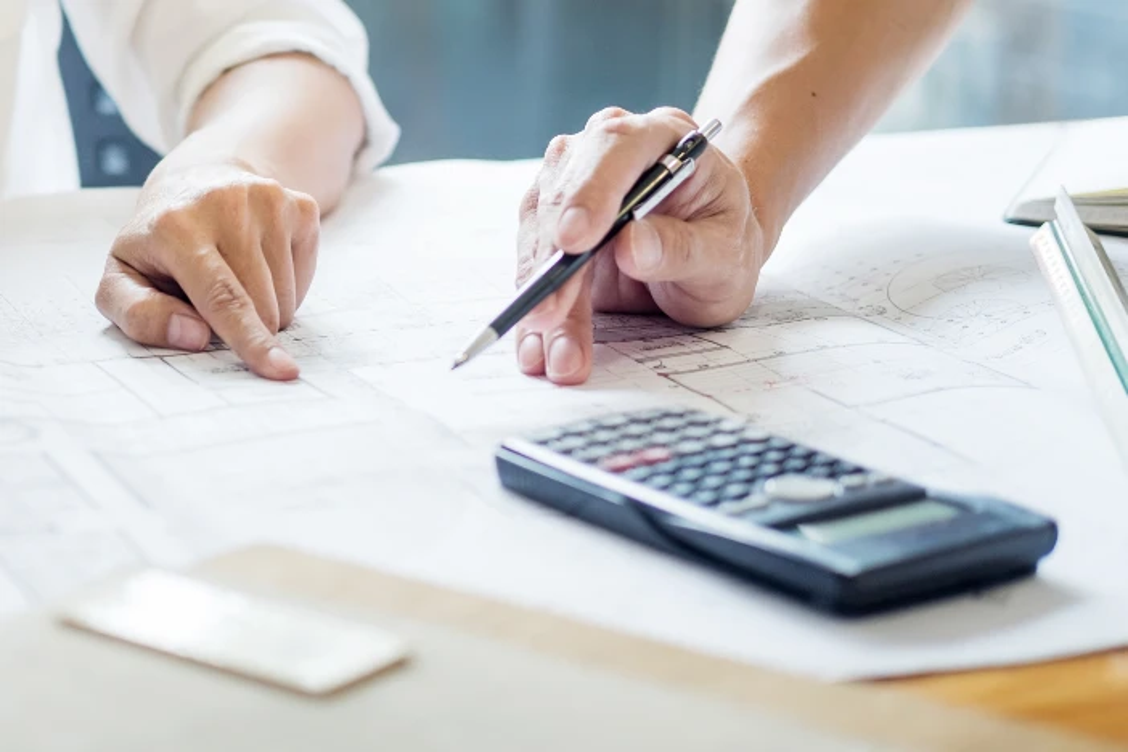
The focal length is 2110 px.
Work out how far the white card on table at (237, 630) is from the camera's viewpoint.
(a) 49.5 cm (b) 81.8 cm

a

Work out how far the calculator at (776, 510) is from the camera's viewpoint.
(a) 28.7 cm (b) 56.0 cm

b

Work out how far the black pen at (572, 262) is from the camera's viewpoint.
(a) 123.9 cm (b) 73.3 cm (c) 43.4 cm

b

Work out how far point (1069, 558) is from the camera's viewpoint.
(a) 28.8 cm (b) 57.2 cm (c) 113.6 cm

b

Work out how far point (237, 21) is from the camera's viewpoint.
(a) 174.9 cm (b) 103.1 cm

b

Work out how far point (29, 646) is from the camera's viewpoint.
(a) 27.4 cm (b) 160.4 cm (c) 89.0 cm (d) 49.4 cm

d

